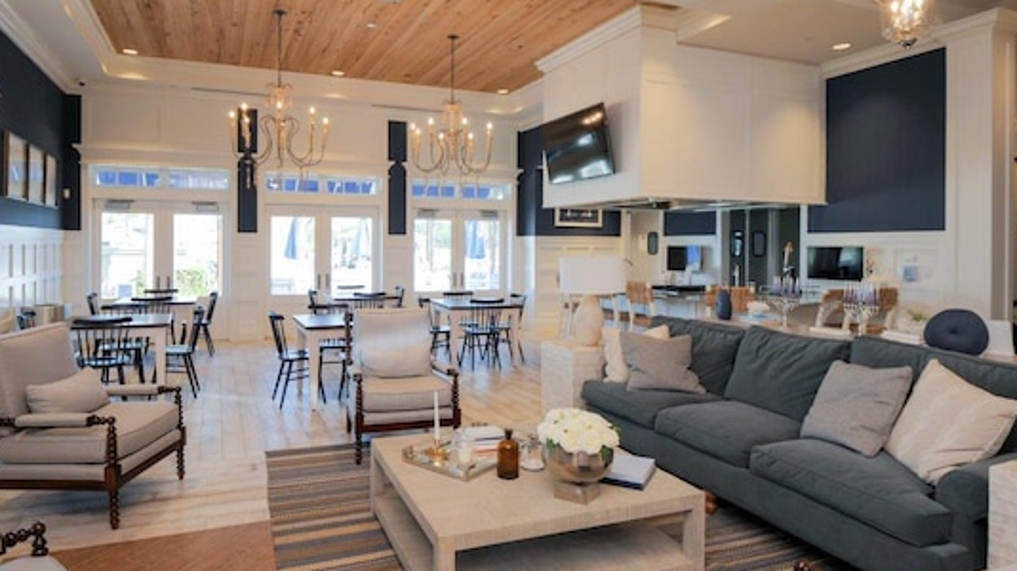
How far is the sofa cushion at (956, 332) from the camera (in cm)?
324.2
